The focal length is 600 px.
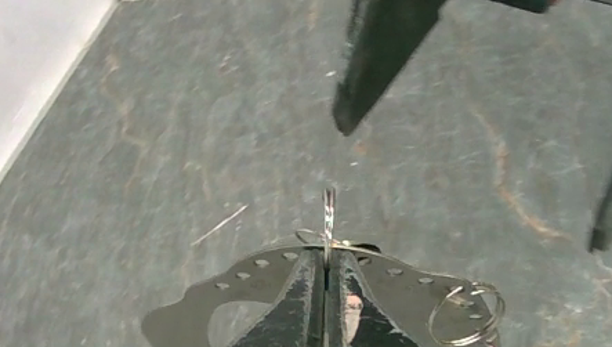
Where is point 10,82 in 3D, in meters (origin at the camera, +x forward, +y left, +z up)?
(0.787, 0.379, 0.117)

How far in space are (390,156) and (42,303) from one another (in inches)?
15.36

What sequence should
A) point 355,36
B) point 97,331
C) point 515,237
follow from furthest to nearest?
point 97,331
point 515,237
point 355,36

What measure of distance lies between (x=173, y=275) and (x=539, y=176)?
0.375 meters

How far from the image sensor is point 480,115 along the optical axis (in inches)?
24.90

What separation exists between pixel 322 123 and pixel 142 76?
0.275m

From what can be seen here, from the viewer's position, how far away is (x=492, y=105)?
0.637 meters

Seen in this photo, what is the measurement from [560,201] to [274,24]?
443 mm

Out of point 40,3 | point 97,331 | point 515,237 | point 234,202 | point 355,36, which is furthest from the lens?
point 40,3

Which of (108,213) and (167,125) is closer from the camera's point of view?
(108,213)

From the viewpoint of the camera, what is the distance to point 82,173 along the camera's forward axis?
72.2 cm

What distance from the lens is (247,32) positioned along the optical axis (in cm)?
80.9

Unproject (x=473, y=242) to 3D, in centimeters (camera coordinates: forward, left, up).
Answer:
(54.6, -15.6, -6.4)

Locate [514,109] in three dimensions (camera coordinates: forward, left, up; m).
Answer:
(0.627, -0.223, 0.067)

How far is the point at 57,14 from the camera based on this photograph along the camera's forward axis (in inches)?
33.50

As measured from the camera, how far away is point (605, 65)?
63.4 cm

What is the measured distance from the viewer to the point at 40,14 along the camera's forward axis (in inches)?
32.43

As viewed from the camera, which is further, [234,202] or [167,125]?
[167,125]

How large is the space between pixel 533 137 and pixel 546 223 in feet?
0.337

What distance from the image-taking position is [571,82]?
2.069ft

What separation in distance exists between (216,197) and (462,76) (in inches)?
12.03

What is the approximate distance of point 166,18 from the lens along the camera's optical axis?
2.853 feet

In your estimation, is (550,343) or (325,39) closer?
(550,343)
